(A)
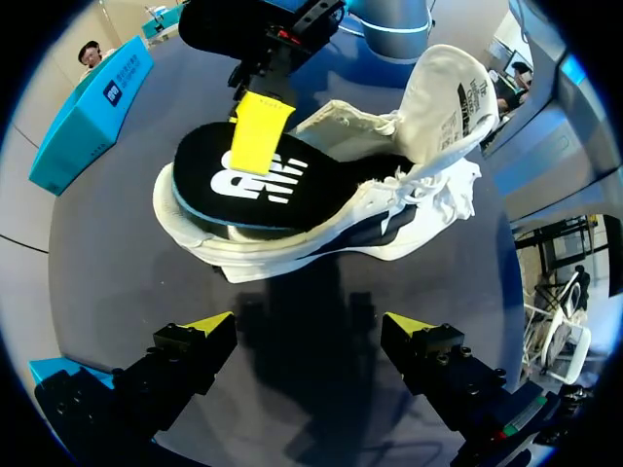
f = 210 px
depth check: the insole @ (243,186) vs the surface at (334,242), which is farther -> the surface at (334,242)
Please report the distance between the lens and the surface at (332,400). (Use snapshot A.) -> 16.3 cm
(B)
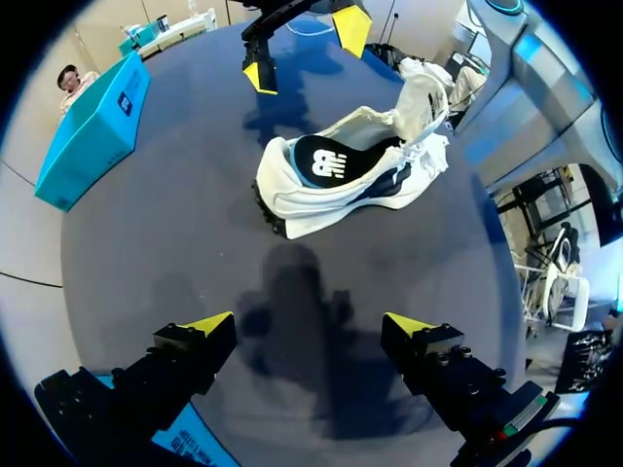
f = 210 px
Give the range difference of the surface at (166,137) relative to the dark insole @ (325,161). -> 9.0 cm
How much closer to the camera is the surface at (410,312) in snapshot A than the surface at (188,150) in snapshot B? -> 9.3 cm
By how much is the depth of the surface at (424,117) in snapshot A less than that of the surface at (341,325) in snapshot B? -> 14.1 cm
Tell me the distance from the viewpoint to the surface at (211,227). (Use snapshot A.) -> 10.6 cm
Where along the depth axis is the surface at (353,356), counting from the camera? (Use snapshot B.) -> 22.4 cm
